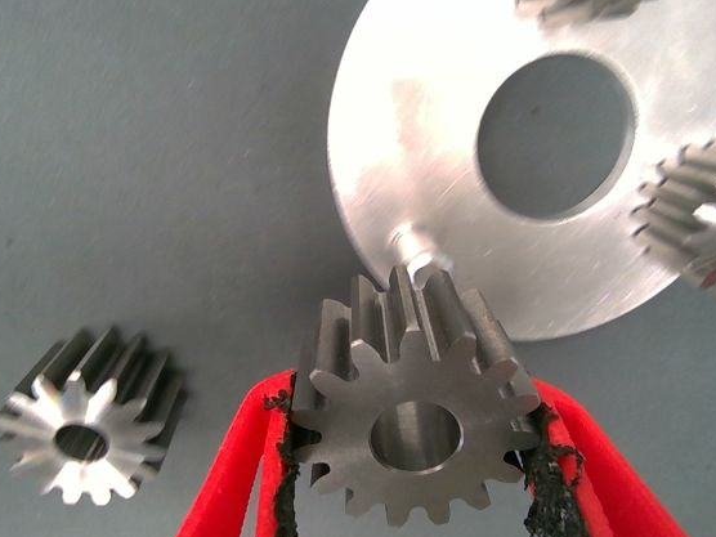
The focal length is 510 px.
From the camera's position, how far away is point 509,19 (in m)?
0.14

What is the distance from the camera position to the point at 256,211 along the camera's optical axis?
0.529ft

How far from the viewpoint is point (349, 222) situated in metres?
0.16

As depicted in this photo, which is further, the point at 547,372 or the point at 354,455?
the point at 547,372

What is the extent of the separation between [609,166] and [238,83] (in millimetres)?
121

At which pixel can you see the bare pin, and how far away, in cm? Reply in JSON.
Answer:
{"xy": [423, 250], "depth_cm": 15.1}

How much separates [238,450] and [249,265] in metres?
0.10

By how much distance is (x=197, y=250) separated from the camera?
0.17 meters

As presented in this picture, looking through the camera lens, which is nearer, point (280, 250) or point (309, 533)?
point (280, 250)

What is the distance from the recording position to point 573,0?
0.394 ft

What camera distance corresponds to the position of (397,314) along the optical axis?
3.26 inches

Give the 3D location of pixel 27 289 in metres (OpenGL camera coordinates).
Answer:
(-0.109, -0.007, -0.165)

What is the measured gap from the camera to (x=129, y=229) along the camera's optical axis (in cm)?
16.0

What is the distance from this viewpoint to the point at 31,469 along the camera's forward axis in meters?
0.16

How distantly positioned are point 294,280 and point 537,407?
0.342ft

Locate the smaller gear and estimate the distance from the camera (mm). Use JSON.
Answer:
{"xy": [415, 421], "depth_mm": 91}

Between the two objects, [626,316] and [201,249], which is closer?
[201,249]

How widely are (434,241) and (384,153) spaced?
0.03 meters

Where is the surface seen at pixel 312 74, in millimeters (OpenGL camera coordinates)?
(-13, 57, -147)
